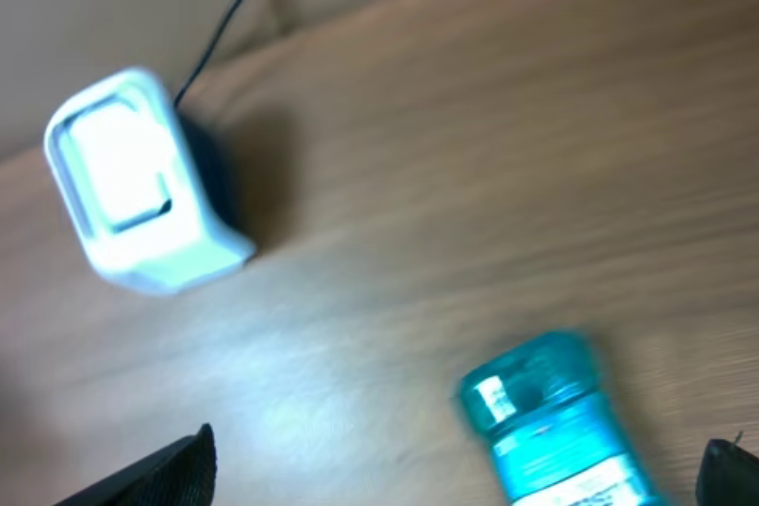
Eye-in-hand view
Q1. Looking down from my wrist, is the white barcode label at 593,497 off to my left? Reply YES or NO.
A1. NO.

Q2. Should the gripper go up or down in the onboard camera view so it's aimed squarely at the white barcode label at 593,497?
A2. Down.

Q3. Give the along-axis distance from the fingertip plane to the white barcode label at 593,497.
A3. 109 mm.

